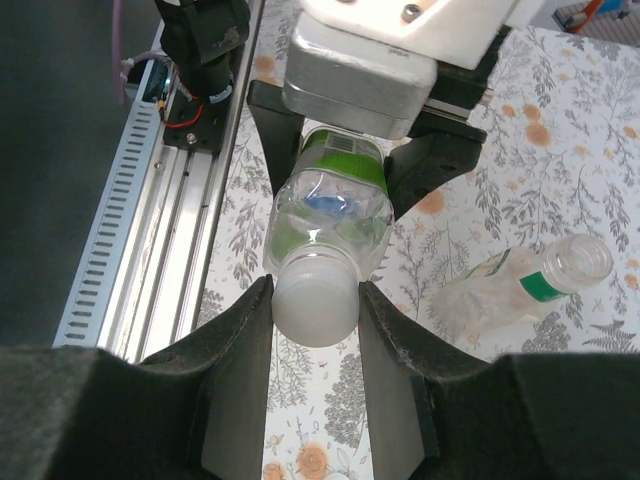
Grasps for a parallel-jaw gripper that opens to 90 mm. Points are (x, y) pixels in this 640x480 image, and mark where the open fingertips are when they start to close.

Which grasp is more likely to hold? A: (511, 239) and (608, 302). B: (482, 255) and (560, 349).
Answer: A

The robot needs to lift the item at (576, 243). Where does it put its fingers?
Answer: [[531, 228], [591, 311]]

